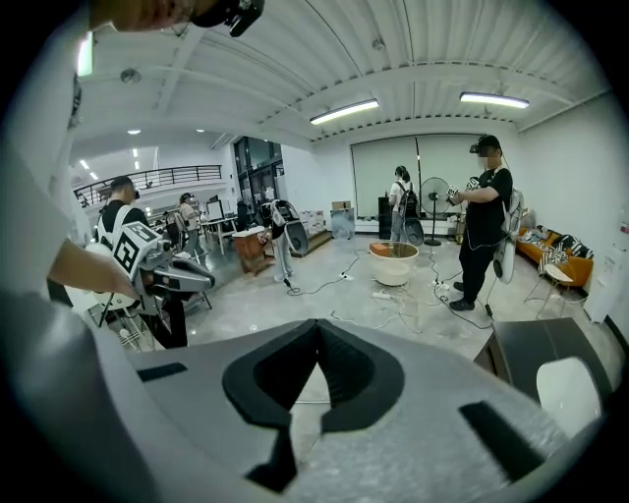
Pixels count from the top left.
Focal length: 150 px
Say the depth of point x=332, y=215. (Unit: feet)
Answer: The camera is 13 ft from point x=332, y=215.
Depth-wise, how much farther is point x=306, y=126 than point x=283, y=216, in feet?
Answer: Roughly 4 ft farther from the camera.
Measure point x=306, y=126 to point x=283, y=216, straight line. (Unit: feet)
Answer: Around 9 ft, point to point.
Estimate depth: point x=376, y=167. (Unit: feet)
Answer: Roughly 12 ft.
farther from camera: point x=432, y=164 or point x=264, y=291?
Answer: That would be point x=432, y=164.
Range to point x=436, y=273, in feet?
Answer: 6 ft from the camera.
